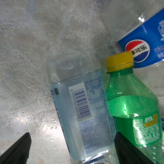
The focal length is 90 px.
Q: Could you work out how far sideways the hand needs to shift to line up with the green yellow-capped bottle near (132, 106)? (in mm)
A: right 64
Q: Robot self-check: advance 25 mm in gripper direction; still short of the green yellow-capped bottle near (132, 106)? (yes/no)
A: No.
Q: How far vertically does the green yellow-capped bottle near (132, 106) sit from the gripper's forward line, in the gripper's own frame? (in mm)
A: up 26
